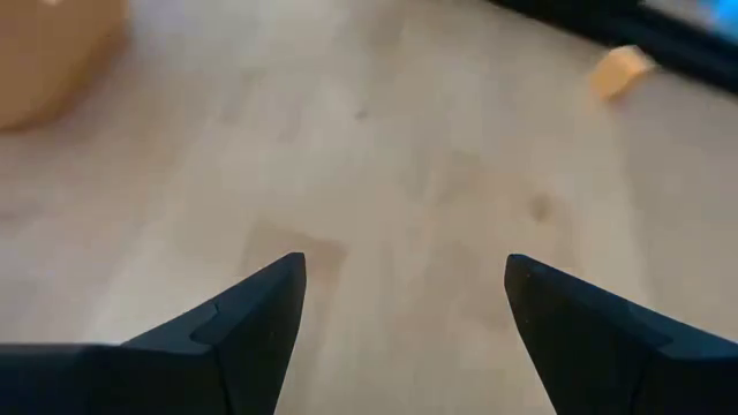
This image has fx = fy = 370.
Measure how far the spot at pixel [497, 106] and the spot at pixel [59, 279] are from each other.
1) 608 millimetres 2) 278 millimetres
2
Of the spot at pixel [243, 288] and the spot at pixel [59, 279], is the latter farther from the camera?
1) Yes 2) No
1
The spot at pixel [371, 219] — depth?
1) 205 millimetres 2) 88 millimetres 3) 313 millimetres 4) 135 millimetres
1
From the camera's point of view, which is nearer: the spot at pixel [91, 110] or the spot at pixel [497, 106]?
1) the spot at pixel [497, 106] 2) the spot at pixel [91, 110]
2
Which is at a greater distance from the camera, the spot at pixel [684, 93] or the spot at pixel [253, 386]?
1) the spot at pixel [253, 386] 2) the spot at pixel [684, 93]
2
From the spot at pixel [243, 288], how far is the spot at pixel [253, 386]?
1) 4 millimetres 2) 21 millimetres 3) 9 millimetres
2
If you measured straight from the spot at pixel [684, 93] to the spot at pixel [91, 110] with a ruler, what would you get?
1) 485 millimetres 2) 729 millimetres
1
